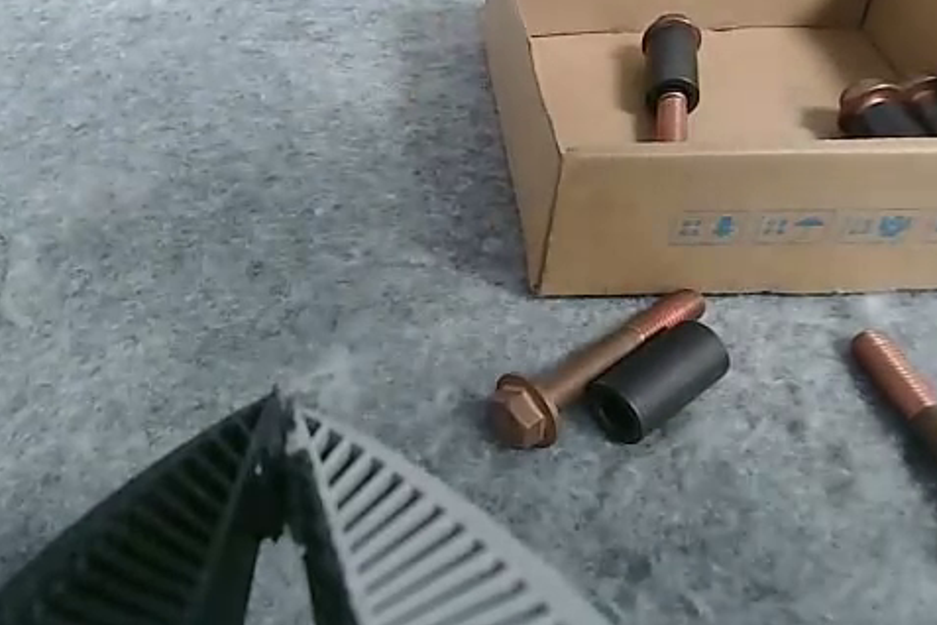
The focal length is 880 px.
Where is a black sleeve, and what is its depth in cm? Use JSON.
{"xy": [657, 382], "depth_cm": 21.7}
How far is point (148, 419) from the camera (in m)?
0.235
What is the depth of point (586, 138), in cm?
30.7
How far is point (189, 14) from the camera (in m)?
0.392
